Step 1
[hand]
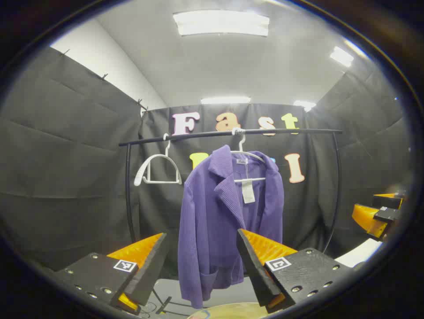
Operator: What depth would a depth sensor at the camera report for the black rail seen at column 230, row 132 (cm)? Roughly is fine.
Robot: 48 centimeters.
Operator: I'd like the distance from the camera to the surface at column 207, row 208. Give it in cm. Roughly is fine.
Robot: Somewhere near 35 centimeters.
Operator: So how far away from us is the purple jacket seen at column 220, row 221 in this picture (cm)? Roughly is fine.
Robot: About 35 centimeters from the camera.
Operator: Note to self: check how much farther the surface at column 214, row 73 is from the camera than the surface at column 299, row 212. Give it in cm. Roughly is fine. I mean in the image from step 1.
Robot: It's 132 centimeters farther away.
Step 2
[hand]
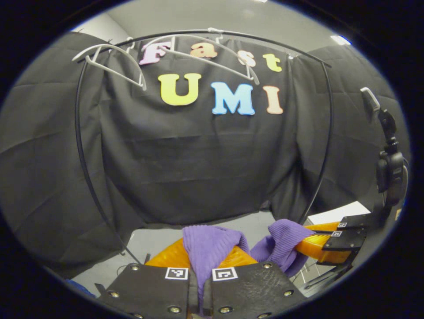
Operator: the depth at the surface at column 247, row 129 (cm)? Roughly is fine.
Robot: The surface at column 247, row 129 sits about 97 centimeters away.
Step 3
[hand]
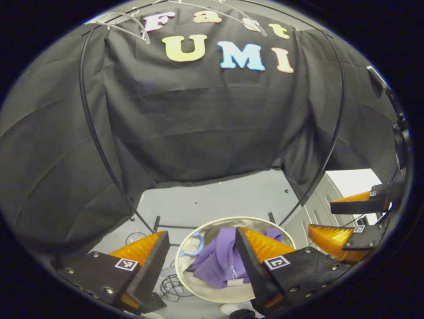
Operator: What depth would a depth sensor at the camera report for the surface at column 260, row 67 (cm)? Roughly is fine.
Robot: 73 centimeters, roughly.
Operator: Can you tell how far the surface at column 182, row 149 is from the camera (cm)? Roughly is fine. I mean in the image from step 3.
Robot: 101 centimeters.
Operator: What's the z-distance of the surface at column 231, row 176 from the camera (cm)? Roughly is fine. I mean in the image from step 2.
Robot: It's roughly 104 centimeters from the lens.
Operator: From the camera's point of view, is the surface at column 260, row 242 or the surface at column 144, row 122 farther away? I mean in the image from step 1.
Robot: The surface at column 144, row 122.
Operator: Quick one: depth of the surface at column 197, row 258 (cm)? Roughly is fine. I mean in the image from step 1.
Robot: 29 centimeters.
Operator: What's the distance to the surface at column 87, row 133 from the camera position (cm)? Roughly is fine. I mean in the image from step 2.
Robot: About 68 centimeters from the camera.
